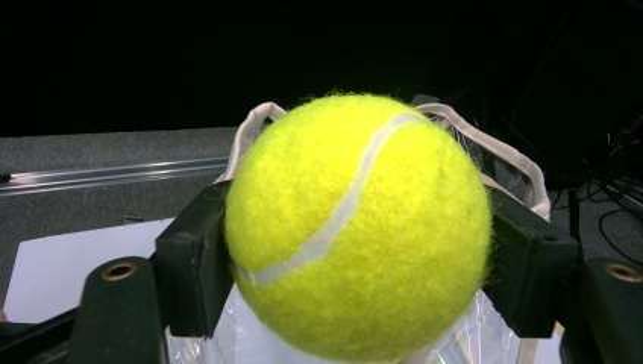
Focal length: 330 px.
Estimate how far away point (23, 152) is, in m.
1.200
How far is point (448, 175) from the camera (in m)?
0.066
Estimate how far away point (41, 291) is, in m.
0.295
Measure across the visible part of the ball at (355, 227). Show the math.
Real size ~ 5.9 cm
Edge pixels: (226, 227), (490, 227)
Size in the image = 490 - 226 = 264 px
